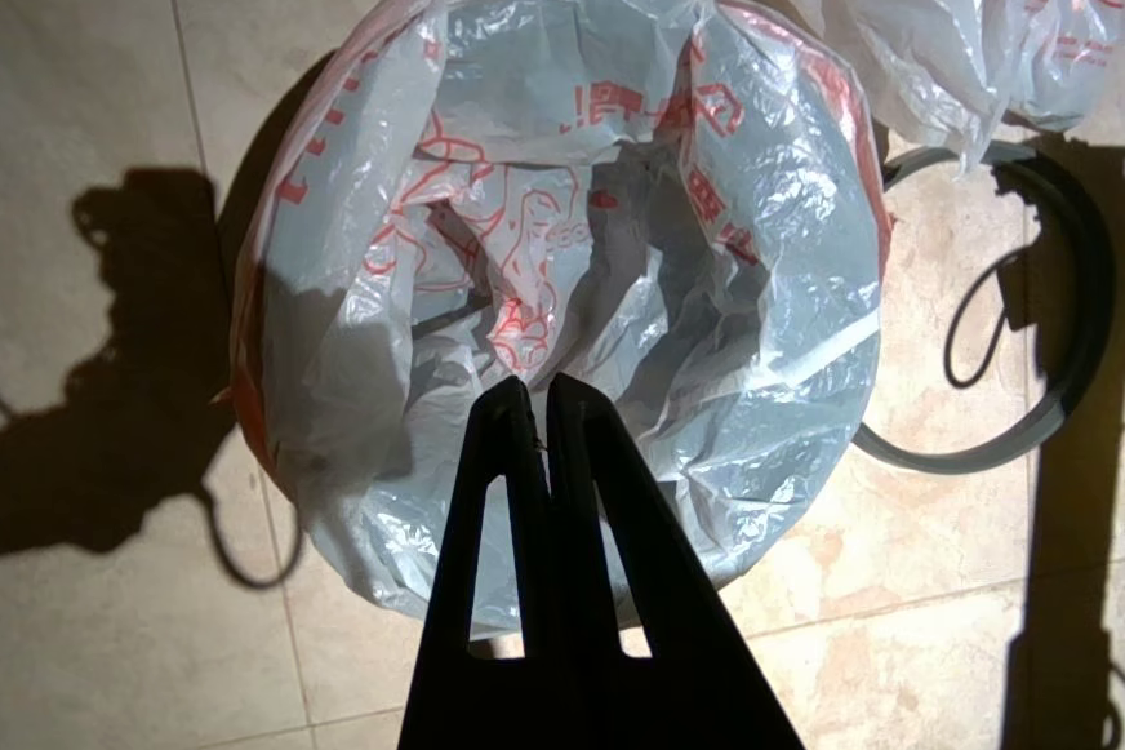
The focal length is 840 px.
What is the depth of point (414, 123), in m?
0.295
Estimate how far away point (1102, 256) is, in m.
0.659
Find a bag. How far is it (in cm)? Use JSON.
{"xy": [576, 187], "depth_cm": 42.7}
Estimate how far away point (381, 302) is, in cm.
32.6
